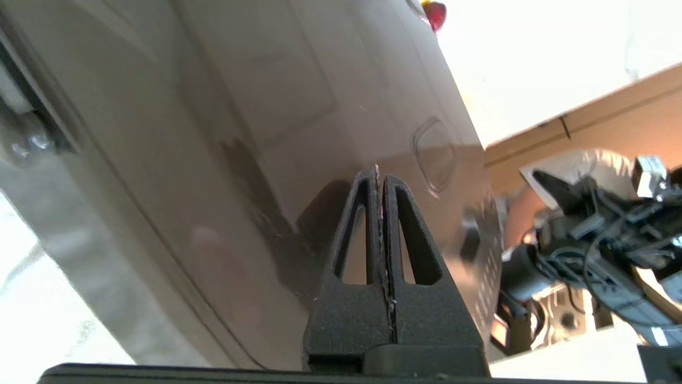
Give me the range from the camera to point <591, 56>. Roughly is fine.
77 centimeters.
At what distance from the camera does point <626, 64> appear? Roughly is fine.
76 centimeters.
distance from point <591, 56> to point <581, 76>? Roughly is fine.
4 centimeters.
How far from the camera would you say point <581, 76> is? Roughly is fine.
78 centimeters.
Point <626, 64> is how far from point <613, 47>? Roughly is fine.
5 centimeters.
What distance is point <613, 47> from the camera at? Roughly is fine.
75 centimeters.
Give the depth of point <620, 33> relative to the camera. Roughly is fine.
74 centimeters.
